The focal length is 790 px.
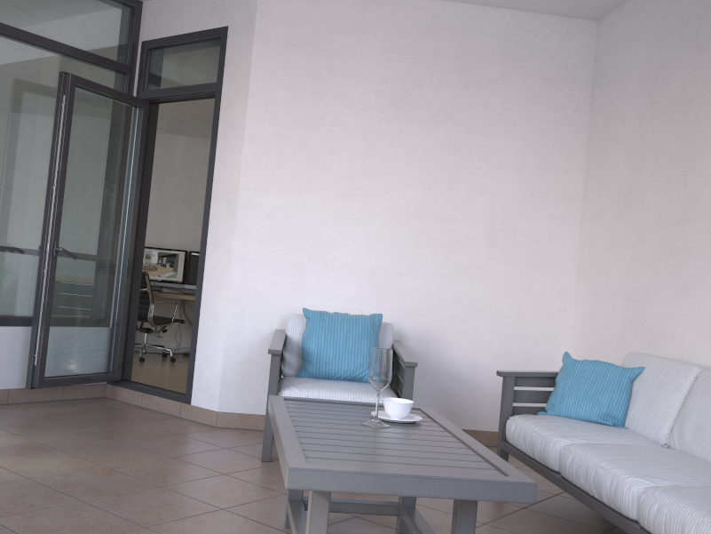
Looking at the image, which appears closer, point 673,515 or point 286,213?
point 673,515

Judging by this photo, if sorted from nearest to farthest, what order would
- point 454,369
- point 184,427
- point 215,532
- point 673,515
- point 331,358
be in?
point 673,515 < point 215,532 < point 331,358 < point 184,427 < point 454,369

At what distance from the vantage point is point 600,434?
3612mm

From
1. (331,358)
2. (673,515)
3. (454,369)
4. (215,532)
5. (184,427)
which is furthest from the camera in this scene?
(454,369)

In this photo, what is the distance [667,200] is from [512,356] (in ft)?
4.93

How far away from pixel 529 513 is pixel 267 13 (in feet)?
11.0

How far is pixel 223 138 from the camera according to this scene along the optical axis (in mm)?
5105

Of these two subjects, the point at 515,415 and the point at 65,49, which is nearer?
the point at 515,415

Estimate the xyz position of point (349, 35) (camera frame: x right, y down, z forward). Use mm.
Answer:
(-41, -1510, 5097)

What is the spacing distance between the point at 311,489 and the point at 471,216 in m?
3.31

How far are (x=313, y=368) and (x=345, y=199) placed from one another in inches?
46.1

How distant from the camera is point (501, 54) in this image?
207 inches

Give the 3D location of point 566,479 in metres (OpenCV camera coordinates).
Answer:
(0.89, 0.89, 3.35)

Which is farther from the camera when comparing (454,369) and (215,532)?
(454,369)

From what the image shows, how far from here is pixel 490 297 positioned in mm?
5226

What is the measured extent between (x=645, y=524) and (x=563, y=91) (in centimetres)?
335

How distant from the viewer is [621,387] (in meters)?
3.91

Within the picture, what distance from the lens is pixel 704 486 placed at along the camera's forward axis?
2.75 m

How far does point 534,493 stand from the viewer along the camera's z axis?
2.25 m

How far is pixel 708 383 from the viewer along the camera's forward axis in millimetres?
3414

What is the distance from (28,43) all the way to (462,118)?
2886 mm

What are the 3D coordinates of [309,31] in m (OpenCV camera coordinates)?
(-0.30, -1.52, 5.06)

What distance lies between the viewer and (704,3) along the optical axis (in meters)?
4.09
